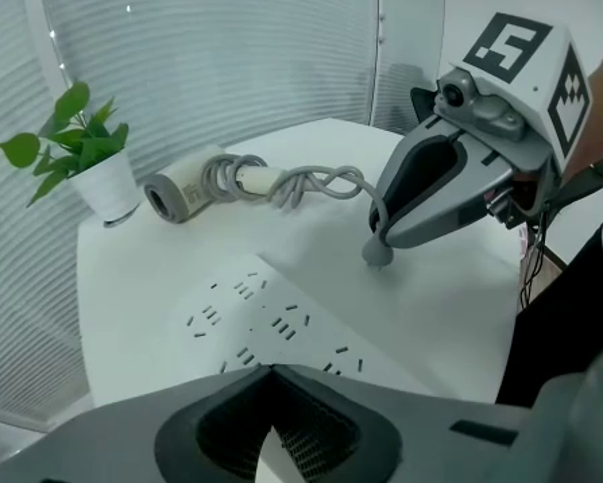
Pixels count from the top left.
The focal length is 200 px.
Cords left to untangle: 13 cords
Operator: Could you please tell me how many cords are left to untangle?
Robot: There are 13 cords left to untangle.
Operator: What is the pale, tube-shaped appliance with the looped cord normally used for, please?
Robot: Drying hair
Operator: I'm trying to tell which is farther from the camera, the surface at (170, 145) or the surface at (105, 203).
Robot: surface at (170, 145)
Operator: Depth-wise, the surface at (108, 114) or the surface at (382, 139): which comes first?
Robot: surface at (108, 114)
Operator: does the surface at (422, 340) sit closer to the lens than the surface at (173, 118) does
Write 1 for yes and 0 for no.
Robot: 1
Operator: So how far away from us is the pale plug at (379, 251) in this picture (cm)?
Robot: 17.2
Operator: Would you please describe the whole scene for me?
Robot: A white table holds a potted plant, a pale hair dryer with a looped grey cord, and a white flat surface with small dark marks. A grey gripper with black-and-white square markers reaches in from the right, near the end of the cord. Part of another grey gripper is visible along the bottom edge, and light horizontal blinds or ridged panels are behind the table.
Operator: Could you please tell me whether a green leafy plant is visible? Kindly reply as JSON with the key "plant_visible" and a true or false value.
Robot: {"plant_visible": true}
